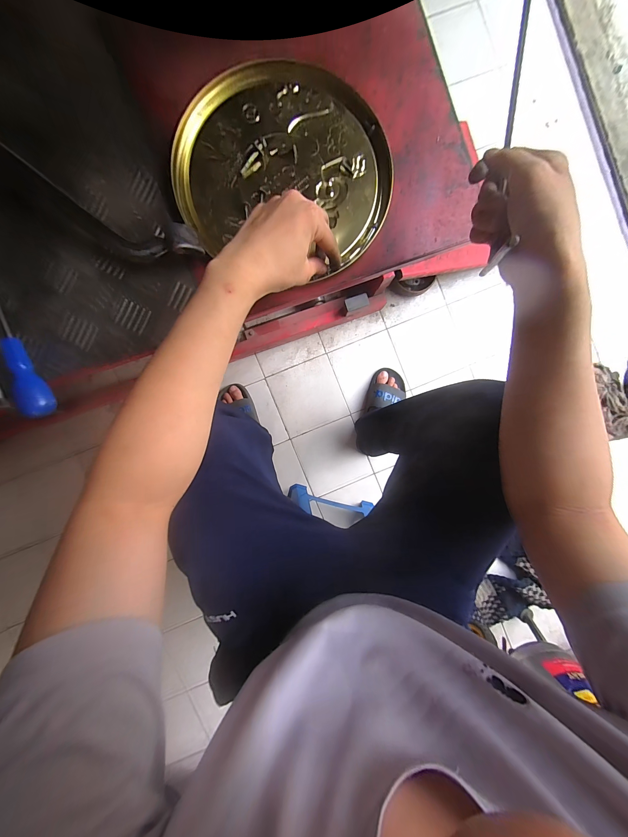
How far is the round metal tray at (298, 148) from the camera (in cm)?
32.8
